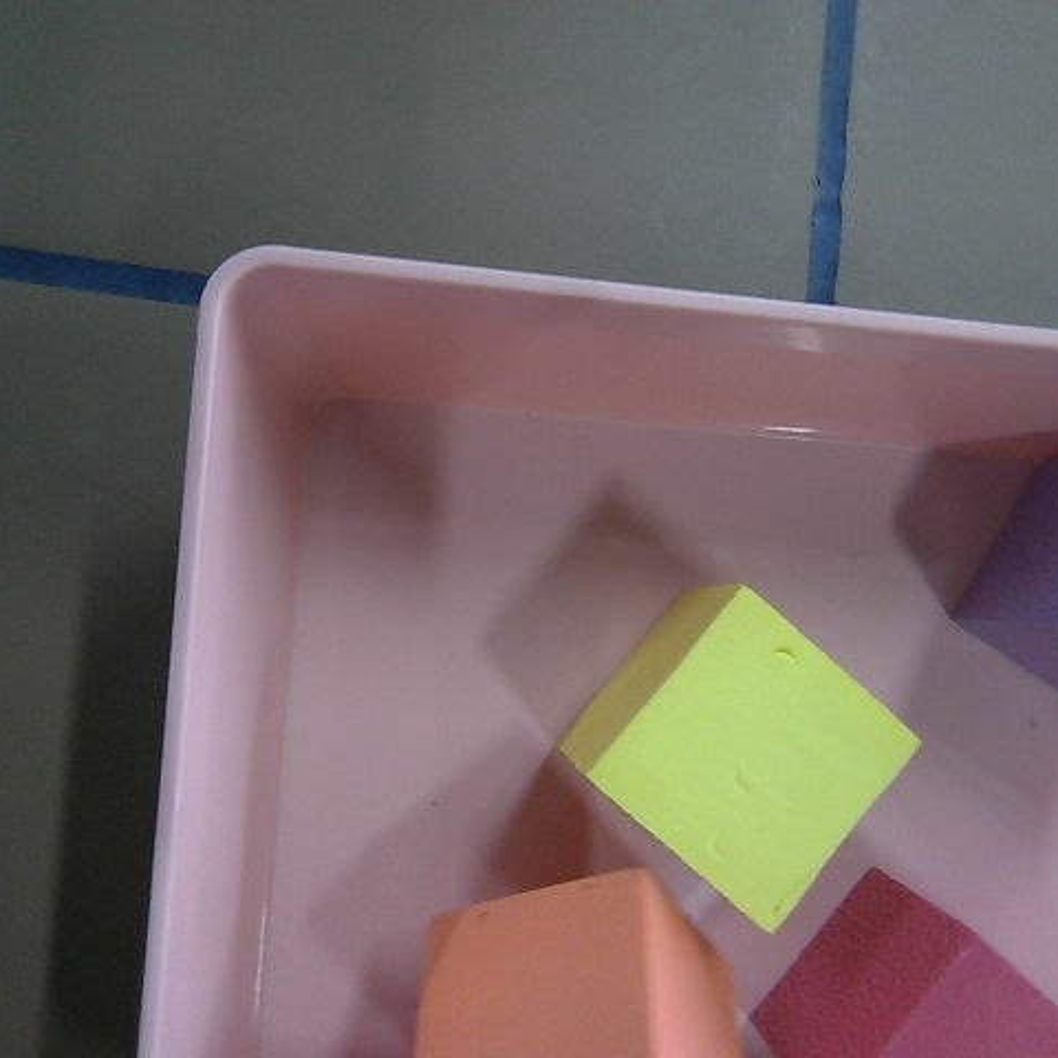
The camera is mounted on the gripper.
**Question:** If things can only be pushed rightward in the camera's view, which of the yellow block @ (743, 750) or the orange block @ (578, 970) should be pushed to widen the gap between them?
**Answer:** the yellow block

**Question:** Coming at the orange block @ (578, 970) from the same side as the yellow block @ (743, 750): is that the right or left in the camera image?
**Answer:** right

